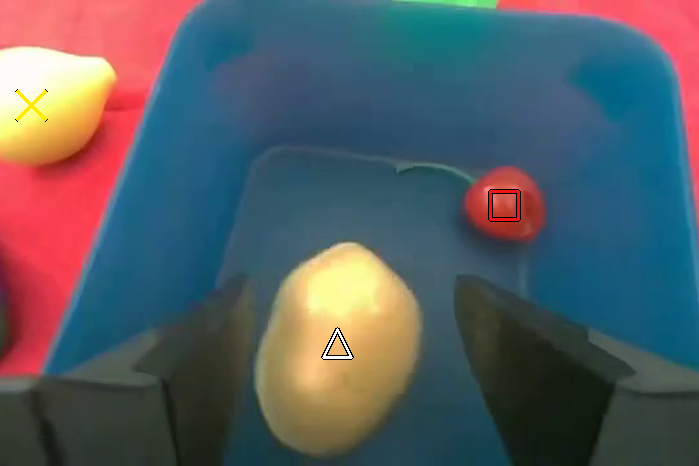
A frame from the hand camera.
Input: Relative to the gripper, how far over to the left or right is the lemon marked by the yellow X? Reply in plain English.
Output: Just about 11 cm to the left.
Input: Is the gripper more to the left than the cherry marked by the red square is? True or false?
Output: true
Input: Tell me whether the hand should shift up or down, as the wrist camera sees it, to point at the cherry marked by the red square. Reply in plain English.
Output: Needs to go up.
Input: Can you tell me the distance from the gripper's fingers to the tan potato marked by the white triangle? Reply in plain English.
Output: The fingertips are 1 cm from the tan potato marked by the white triangle.
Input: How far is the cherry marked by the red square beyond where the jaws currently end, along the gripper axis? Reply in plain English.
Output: Roughly 4 cm.
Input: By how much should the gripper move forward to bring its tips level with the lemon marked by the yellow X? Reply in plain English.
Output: Still 7 cm.
